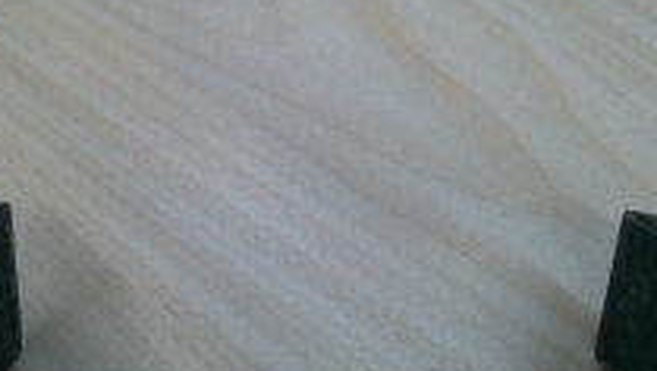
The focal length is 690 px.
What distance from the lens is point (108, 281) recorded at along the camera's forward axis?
0.103m

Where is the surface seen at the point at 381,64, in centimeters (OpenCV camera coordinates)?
(0.9, -2.2, 12.8)

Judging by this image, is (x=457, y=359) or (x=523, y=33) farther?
(x=523, y=33)

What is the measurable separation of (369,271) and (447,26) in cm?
5.3

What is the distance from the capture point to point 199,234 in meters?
0.108

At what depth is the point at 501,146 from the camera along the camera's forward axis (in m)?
0.122

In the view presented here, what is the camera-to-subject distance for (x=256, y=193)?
0.370 ft

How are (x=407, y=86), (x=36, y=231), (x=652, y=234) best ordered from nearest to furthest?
(x=652, y=234) < (x=36, y=231) < (x=407, y=86)

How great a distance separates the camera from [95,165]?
0.112m

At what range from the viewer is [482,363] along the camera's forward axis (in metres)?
0.103

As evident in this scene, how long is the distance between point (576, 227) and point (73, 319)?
81 mm

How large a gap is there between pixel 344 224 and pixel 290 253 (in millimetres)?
10

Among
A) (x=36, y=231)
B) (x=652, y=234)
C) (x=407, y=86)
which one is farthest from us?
(x=407, y=86)

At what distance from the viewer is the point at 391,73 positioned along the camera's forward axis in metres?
0.127

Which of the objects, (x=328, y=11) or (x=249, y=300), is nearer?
(x=249, y=300)

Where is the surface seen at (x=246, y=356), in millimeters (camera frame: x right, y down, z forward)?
(-12, 25, 100)

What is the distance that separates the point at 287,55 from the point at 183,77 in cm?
2.0

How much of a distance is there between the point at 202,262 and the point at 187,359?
0.051 feet

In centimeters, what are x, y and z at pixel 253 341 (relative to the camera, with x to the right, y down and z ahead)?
(-1.1, 2.3, 10.1)

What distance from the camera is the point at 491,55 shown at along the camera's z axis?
0.432 ft

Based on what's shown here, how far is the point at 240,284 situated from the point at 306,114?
3.4 centimetres

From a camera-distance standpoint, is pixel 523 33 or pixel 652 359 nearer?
pixel 652 359

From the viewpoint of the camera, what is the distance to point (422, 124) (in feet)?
0.402
